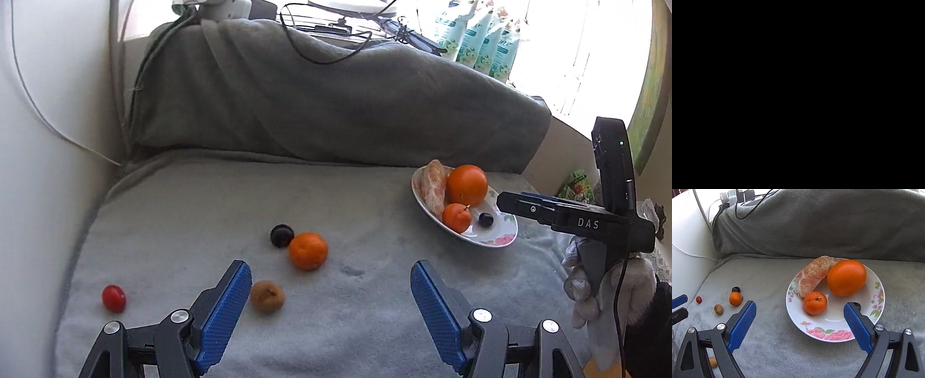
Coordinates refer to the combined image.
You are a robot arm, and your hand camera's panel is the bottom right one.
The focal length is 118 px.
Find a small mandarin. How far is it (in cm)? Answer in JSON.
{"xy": [815, 303], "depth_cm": 18.3}
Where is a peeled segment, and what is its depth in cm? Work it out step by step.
Location: (813, 272)
Opposite edges: (808, 264), (822, 279)
Size in pixels = √((822 - 808)² + (279 - 264)²) = 21 px
Real size ≈ 3.9 cm
Distance from the camera = focal length × real size / size in pixels = 118 × 3.9 / 21 = 21.9 cm
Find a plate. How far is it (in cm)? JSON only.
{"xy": [879, 287], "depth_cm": 17.6}
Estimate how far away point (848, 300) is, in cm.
20.1
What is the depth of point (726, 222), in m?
0.320
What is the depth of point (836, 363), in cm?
12.9
